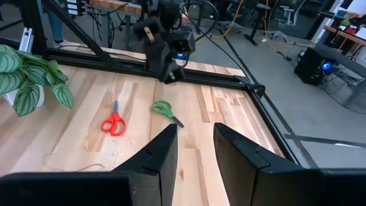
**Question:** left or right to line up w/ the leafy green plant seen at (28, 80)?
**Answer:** left

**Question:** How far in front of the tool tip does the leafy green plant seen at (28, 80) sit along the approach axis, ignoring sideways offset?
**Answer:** 0.270 meters

